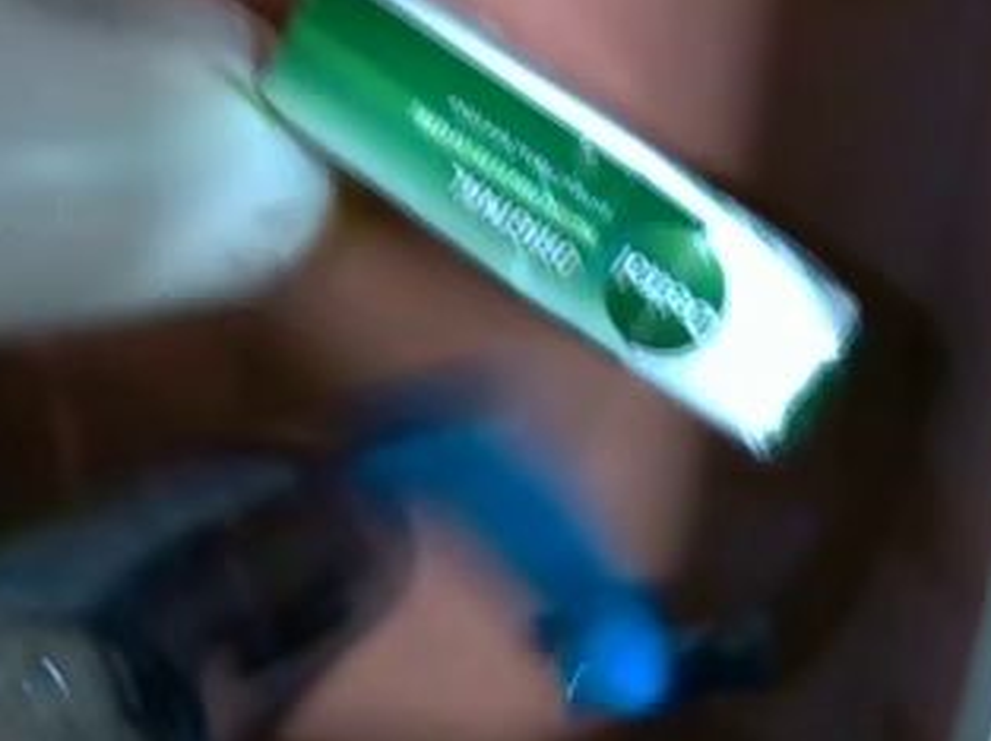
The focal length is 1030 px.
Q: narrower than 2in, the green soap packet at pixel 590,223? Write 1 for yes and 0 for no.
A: 1
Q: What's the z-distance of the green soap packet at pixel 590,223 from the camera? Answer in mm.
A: 147mm
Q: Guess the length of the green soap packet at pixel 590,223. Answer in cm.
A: 9.3cm
